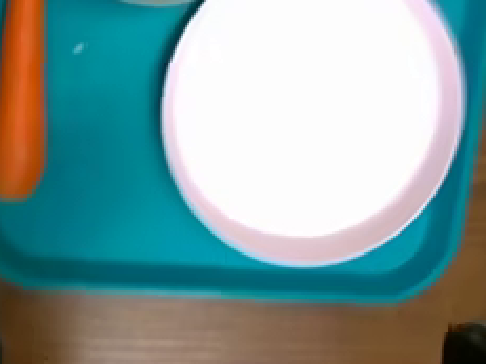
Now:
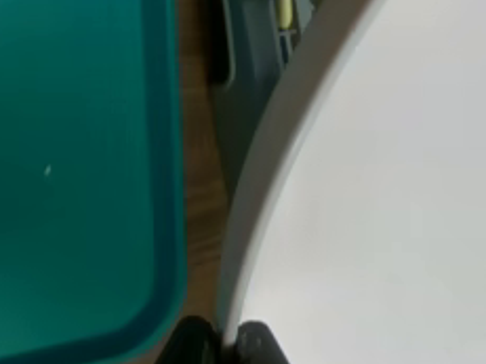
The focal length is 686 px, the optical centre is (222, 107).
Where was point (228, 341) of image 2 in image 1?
on the gripper
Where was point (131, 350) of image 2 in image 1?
[389, 295]
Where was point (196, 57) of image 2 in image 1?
out of view
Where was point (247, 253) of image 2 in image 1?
moved
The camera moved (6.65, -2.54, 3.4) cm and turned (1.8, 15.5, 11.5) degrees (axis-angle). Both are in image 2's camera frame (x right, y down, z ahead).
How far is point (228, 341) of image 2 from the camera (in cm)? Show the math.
In image 1: it moves with the camera, so can't triangulate
Estimated depth ≈ 8.6 cm
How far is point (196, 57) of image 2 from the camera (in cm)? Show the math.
In image 1: out of view, so can't triangulate
Estimated depth ≈ 44.4 cm
